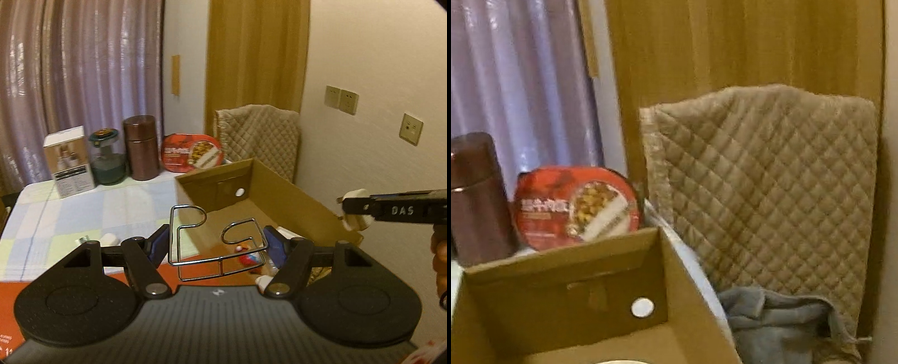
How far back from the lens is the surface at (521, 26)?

About 142.9 centimetres.

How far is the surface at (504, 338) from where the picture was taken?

About 47.7 centimetres.

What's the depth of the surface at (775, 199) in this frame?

About 79.8 centimetres.

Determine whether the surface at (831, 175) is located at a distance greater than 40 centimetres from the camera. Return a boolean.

True

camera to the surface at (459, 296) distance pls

About 40.2 centimetres.

